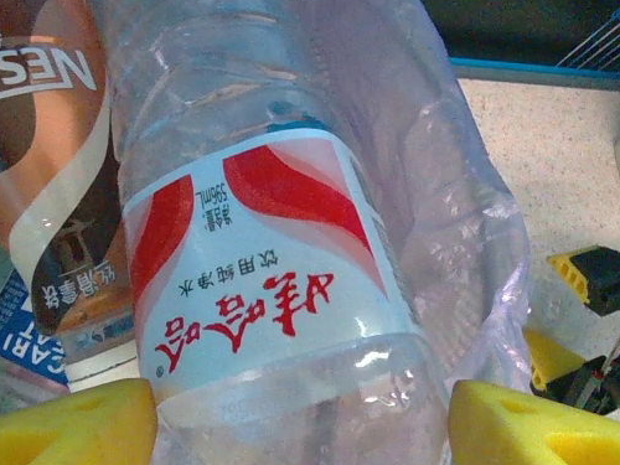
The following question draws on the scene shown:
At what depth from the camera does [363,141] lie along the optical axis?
16.3 cm

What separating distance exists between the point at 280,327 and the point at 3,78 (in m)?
0.099

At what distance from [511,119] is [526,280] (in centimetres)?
49.3

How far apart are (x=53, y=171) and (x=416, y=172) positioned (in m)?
0.101

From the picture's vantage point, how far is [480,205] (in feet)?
0.444

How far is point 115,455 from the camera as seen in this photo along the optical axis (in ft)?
0.244

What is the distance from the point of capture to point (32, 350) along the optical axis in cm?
15.9

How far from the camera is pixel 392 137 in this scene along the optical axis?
0.151m

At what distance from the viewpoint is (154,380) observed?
9.0 centimetres

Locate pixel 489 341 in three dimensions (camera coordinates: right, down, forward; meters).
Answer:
(0.044, 0.027, 0.121)

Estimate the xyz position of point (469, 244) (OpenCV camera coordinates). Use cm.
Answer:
(4.4, 0.3, 13.5)

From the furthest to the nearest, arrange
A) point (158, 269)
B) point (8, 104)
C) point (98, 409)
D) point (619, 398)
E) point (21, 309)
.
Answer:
point (619, 398), point (21, 309), point (8, 104), point (158, 269), point (98, 409)

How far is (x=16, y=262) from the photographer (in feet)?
0.419

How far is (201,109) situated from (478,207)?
0.259 feet

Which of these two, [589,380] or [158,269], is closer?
[158,269]

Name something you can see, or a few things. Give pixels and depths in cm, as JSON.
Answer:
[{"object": "bag liner", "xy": [443, 180], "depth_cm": 14.1}, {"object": "brown coffee bottle", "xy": [9, 118], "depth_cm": 12.0}]

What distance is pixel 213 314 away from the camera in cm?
8.9

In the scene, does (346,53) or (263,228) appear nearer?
(263,228)
